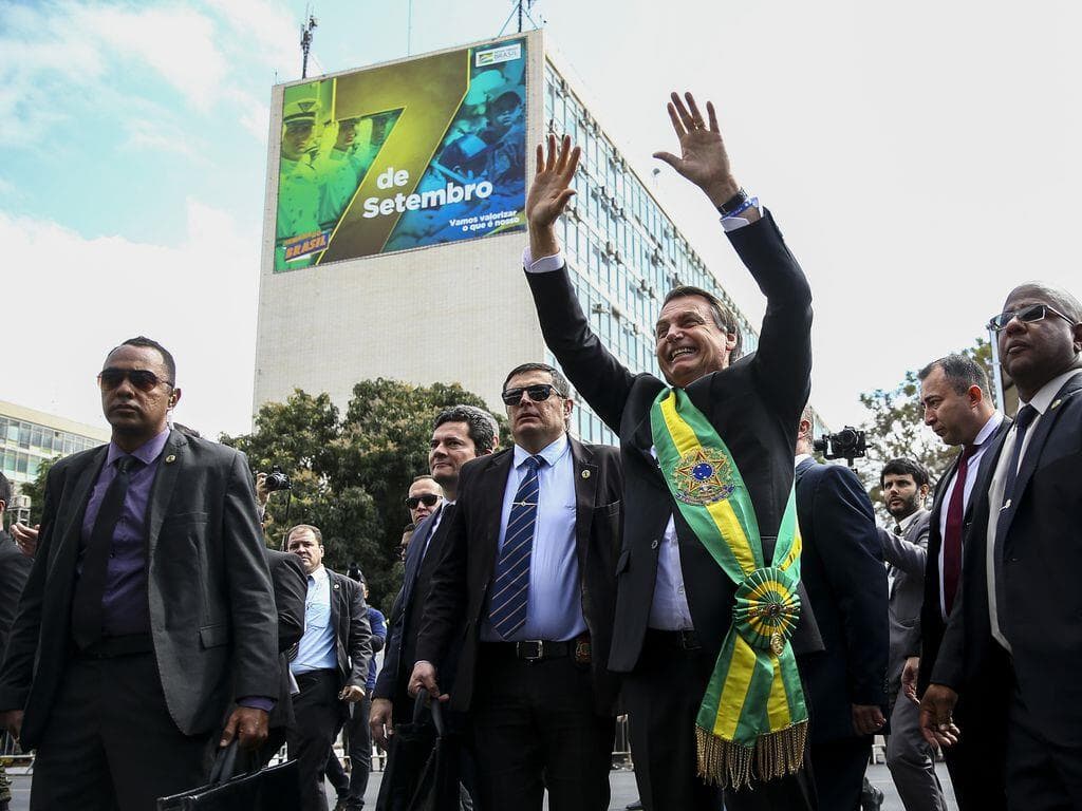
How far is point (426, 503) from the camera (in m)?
7.762
